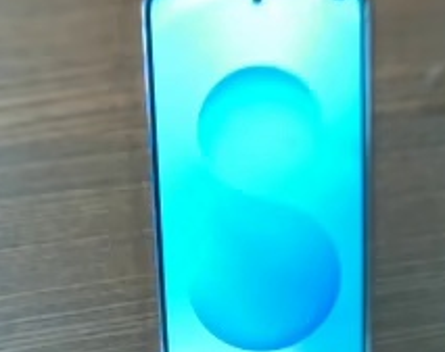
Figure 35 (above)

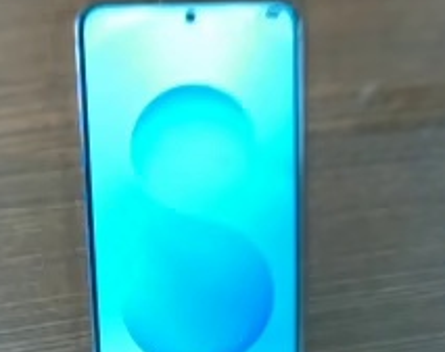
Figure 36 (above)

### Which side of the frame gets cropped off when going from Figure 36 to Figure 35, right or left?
Right.

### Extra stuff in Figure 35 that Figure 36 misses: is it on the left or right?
Left.

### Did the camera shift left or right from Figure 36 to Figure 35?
Left.

